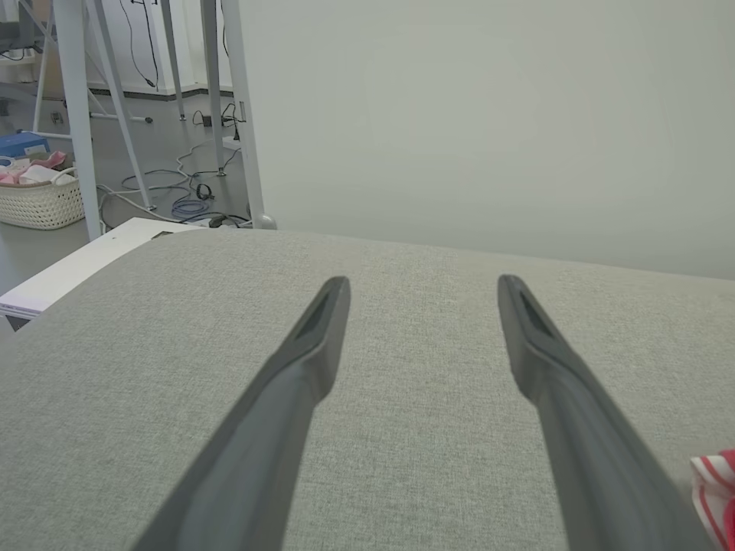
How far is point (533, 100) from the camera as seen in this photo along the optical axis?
52.5 centimetres

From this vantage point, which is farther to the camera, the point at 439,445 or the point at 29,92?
the point at 29,92

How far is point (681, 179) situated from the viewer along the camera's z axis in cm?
52.5

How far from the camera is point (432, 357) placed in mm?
291

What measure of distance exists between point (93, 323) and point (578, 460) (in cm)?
38.7

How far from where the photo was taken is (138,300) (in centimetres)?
36.4

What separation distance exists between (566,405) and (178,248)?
46.3 centimetres

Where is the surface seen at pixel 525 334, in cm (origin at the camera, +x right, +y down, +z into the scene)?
(3.5, 1.3, 8.0)

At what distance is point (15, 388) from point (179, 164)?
5.568ft

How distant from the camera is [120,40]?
7.787 feet

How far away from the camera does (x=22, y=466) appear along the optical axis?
230mm

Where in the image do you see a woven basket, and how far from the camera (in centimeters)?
[30,200], 112.4 centimeters

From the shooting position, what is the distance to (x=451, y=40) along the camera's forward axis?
51.1cm

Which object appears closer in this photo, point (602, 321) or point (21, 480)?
point (21, 480)

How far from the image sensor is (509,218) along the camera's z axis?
25.14 inches

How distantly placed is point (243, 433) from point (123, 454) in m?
0.225

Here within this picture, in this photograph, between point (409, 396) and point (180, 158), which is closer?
point (409, 396)

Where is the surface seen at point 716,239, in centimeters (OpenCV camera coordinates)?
(59.3, -6.1, 56.0)
